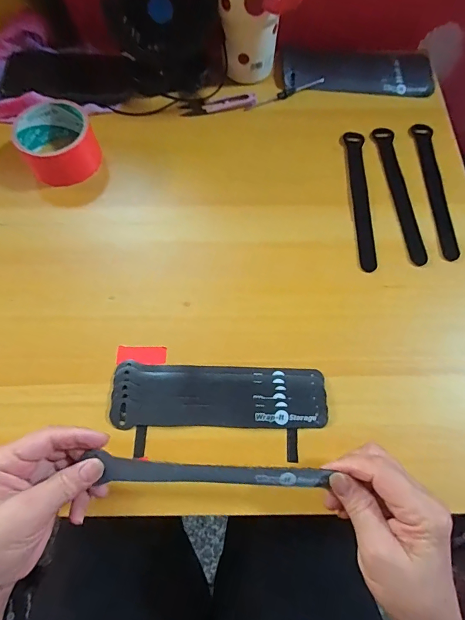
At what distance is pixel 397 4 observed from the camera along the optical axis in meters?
0.529

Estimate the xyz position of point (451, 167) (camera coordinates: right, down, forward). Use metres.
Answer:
(0.268, -0.175, 0.470)

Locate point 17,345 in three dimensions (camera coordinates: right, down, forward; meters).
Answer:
(-0.217, 0.036, 0.387)

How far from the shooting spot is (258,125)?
1.617ft

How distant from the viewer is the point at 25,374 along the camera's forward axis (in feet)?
1.251

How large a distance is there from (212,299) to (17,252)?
0.707ft

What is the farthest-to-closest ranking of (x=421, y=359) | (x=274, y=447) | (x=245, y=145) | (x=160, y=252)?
(x=245, y=145)
(x=160, y=252)
(x=421, y=359)
(x=274, y=447)

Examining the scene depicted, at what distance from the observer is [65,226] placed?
43.2 centimetres

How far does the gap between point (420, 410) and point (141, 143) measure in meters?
0.445

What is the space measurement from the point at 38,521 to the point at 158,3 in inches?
20.67

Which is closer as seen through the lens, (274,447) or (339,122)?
(274,447)

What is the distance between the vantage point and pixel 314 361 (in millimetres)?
376

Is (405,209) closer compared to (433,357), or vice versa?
(433,357)

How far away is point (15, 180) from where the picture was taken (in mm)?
467

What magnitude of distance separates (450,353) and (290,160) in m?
0.283

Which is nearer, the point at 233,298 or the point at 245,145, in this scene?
the point at 233,298

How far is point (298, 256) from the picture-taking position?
0.418 metres

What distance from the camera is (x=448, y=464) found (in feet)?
1.119

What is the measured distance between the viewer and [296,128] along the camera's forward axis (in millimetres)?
489

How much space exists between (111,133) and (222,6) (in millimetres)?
196

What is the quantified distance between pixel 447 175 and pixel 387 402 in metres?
0.293

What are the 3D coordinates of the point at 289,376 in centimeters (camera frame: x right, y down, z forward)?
(5.4, 6.3, 36.7)

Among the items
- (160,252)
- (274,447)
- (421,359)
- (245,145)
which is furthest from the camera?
(245,145)
